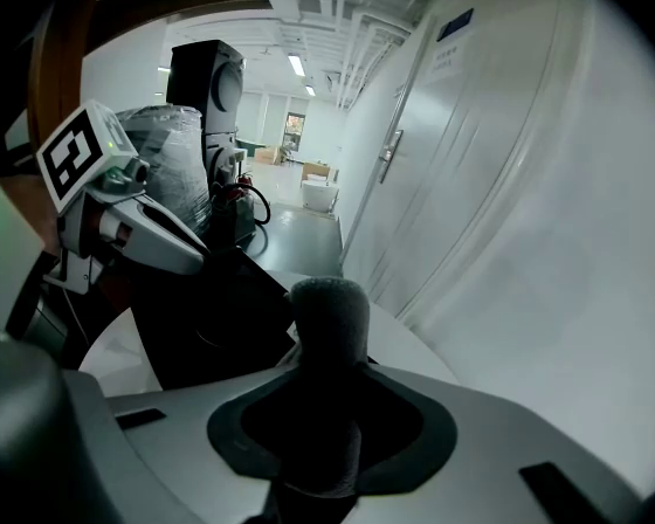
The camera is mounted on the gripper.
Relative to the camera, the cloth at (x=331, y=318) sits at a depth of 93 millimetres.
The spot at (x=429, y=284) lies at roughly 460 millimetres from the camera.
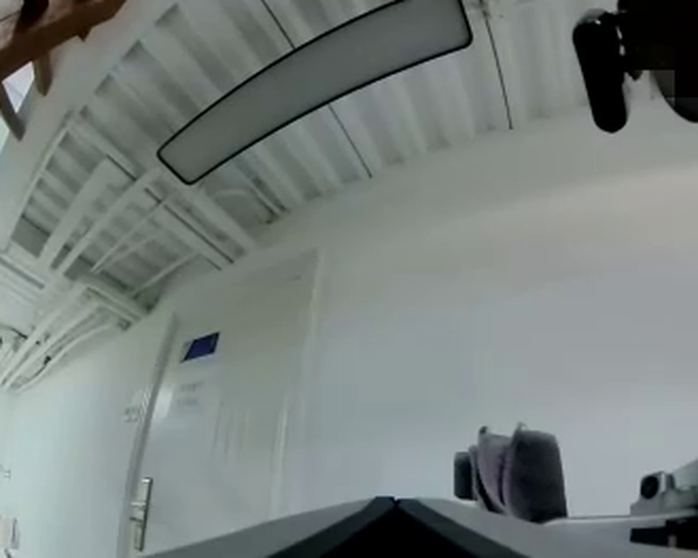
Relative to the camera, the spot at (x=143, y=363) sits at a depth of 1858 millimetres.
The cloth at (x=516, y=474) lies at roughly 130 millimetres from the camera.
